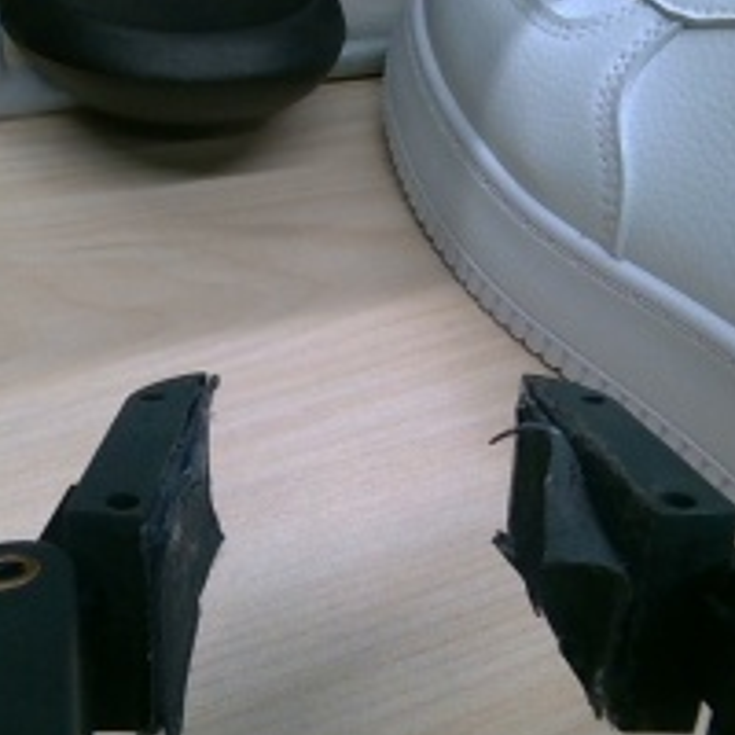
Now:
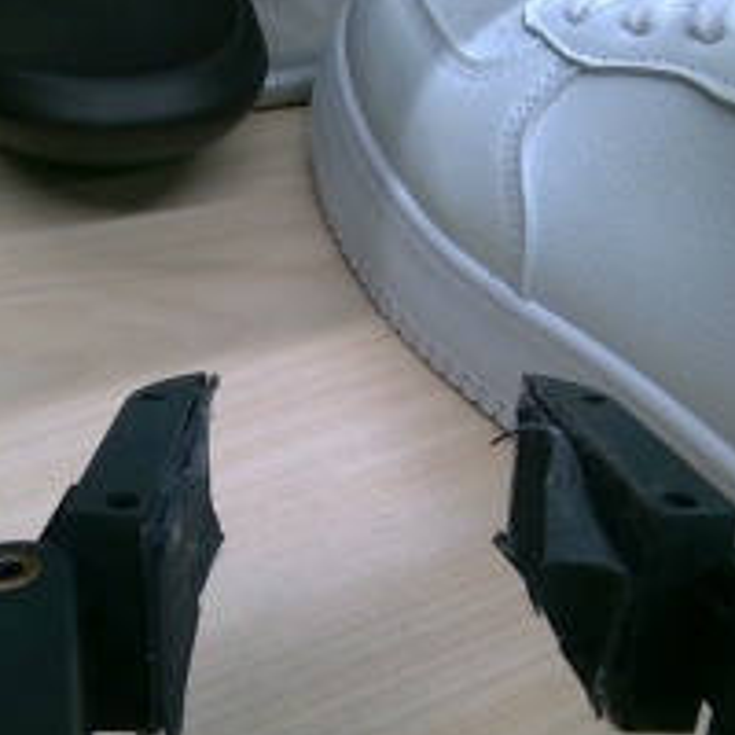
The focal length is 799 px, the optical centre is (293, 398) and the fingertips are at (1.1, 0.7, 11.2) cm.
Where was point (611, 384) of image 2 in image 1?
[710, 344]
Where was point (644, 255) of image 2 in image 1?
out of view
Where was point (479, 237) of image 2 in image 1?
[570, 197]
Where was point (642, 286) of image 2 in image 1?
out of view
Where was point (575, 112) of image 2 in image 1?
[676, 67]
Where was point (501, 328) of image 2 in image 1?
[590, 290]
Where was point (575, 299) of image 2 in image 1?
[672, 257]
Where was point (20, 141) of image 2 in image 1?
[100, 97]
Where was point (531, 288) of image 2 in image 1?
[624, 248]
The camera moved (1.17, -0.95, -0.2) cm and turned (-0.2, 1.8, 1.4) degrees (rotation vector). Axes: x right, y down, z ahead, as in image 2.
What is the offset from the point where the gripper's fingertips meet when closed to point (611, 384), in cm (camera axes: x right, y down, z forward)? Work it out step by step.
In image 1: (710, 344)
Lens distortion: small
Corrected for the turn = (710, 344) rotated by (0.2, -1.8, -1.4) degrees = (677, 332)
Shift in x = 677 - 611 = 66 px
Pixels from centre = 677 - 293 = 384 px
Depth = (focal length * move right - pixels from centre * move ahead) / shift = (799 * 1.17 - 384 * (-0.2)) / 66 = (934.83 - (-76.8)) / 66 = 1011.63 / 66 = 15.3 cm
Right of the camera = (x - centre x) * depth / focal length = (611 - 293) * 15.3 / 799 = 6.1 cm
Down from the camera = (y - centre y) * depth / focal length = (384 - 398) * 15.3 / 799 = -0.3 cm
From the fingertips = (right, down, depth) - fingertips = (6.1, -0.3, 15.3) - (1.1, 0.7, 11.2) = (5.0, -1.0, 4.1) cm
Between the fingers? no
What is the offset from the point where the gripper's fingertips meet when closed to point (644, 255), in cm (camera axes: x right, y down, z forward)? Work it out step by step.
In image 1: out of view, so can't triangulate
Depth by eye ≈ 14.1 cm
Right of the camera = (x - centre x) * depth / focal length = (644 - 293) * 14.1 / 799 = 6.2 cm
Down from the camera = (y - centre y) * depth / focal length = (255 - 398) * 14.1 / 799 = -2.5 cm
From the fingertips = (right, down, depth) - fingertips = (6.2, -2.5, 14.1) - (1.1, 0.7, 11.2) = (5.1, -3.2, 2.9) cm
Between the fingers? no
